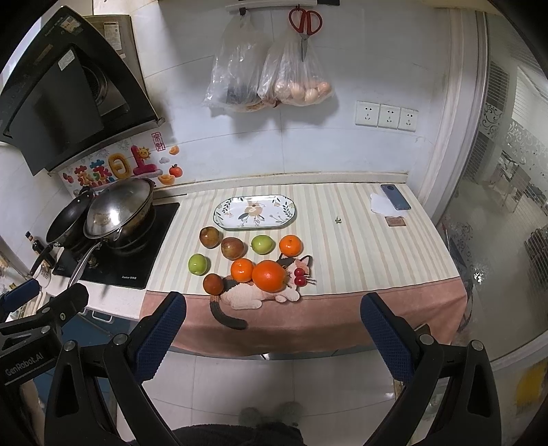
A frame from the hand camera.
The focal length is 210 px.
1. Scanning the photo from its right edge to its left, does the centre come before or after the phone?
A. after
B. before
A. after
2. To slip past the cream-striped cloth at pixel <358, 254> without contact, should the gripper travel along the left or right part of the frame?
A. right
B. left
B. left
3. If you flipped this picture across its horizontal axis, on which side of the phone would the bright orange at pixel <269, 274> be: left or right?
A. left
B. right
A. left
